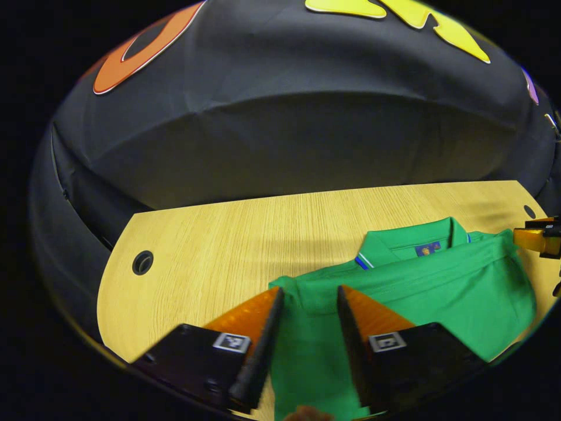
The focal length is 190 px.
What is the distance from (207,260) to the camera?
0.233 meters

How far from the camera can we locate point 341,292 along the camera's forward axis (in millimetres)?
127

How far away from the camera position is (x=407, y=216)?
0.736 ft

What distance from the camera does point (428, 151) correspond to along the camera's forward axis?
0.706ft

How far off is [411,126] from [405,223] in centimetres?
16.0

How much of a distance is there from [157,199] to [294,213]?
290mm

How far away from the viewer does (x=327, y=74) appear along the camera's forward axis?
15.9 cm

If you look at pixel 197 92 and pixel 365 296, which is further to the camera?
pixel 197 92

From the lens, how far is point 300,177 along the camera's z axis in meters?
0.281

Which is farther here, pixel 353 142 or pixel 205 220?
pixel 205 220

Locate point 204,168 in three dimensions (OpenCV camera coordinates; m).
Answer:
(-0.122, -0.075, 0.273)

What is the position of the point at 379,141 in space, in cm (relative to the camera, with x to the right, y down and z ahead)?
(13.4, -11.2, 21.8)

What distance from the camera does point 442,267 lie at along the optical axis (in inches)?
5.50

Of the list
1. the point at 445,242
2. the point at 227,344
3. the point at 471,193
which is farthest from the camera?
the point at 471,193

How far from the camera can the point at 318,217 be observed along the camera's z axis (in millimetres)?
258

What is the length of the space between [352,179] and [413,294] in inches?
8.28

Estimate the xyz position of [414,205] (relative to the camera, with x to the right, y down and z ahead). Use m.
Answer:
(0.206, -0.010, 0.236)

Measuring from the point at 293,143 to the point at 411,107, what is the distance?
0.175m

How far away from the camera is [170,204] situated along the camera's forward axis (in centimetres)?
34.1

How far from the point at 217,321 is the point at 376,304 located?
0.102 metres

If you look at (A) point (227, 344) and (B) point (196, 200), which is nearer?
(A) point (227, 344)

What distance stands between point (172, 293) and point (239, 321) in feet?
0.561

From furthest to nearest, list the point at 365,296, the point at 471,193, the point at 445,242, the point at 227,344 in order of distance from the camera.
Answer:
the point at 471,193
the point at 445,242
the point at 365,296
the point at 227,344
